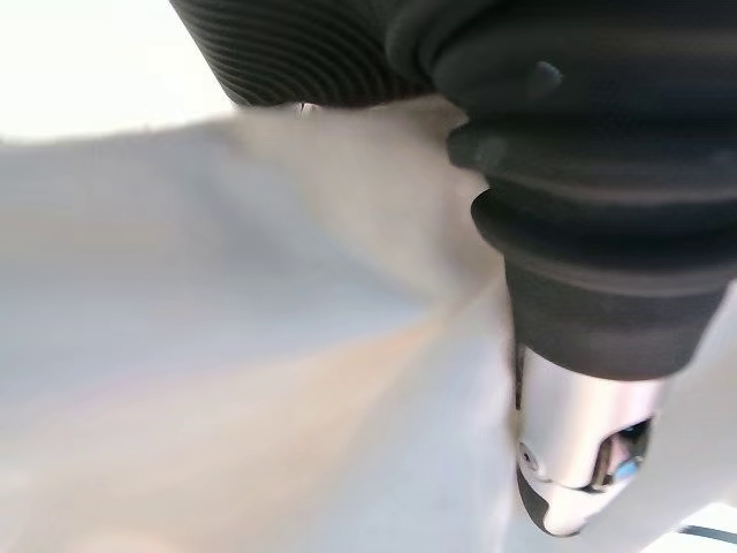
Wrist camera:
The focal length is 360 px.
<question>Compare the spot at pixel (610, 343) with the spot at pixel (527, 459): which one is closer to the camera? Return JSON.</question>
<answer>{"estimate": "spot at pixel (610, 343)"}</answer>
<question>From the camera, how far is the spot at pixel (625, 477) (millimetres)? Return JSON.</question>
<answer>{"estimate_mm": 78}</answer>
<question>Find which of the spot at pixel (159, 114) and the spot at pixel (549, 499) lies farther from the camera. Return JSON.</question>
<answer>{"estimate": "spot at pixel (159, 114)"}</answer>
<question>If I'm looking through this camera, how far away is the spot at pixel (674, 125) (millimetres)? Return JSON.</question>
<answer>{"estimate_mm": 40}</answer>
